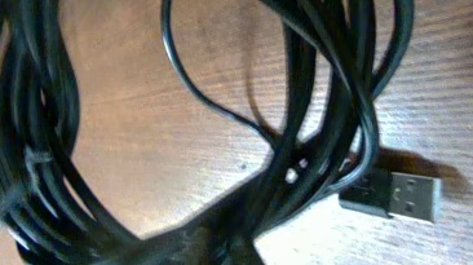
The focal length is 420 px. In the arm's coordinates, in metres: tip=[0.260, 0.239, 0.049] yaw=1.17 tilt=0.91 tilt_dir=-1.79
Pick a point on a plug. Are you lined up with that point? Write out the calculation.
Plug: pixel (389, 194)
Going straight down, the gripper lands at: (327, 180)
Gap right in the image ≈ 0.008 m
Gap up in the image ≈ -0.012 m
Image right, in the arm's axes = (cos(yaw), sin(yaw)) = (cos(1.17), sin(1.17)) = (0.390, 0.921)
Image up, in the arm's axes = (-sin(yaw), cos(yaw)) = (-0.921, 0.390)
Move = gap right × image right + gap up × image up = 0.008 × (0.390, 0.921) + (-0.012) × (-0.921, 0.390) = (0.014, 0.003) m
Target = tip + move = (0.260, 0.239) + (0.014, 0.003) = (0.274, 0.242) m
Distance to move = √(0.014² + 0.003²) = 0.014 m
Lined up (within 0.02 m)? 0.014 < 0.02, so yes
